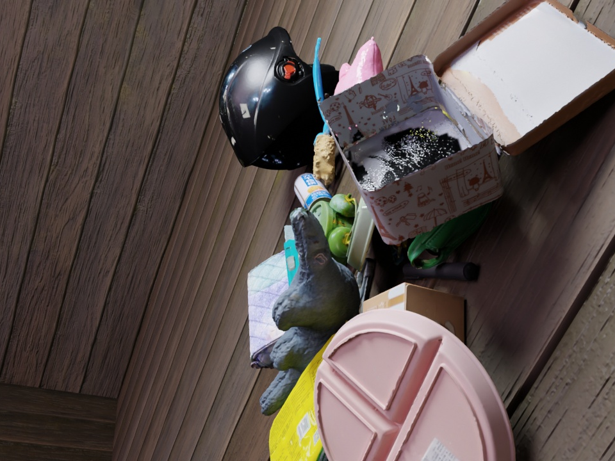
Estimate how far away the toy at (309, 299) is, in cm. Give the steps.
Edge pixels: (308, 211), (271, 415)
Real size ≈ 27.9 cm
Size in pixels = √((308 − 271)² + (415 − 211)²) = 207 px
Focal length ≈ 590 px
Distance = focal length × real size / size in pixels = 590 × 27.9 / 207 = 79.5 cm
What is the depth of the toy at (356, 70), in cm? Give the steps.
Edge pixels: (334, 93), (380, 51)
Real size ≈ 9.9 cm
Size in pixels = √((380 − 334)² + (93 − 51)²) = 62 px
Distance = focal length × real size / size in pixels = 590 × 9.9 / 62 = 94.2 cm
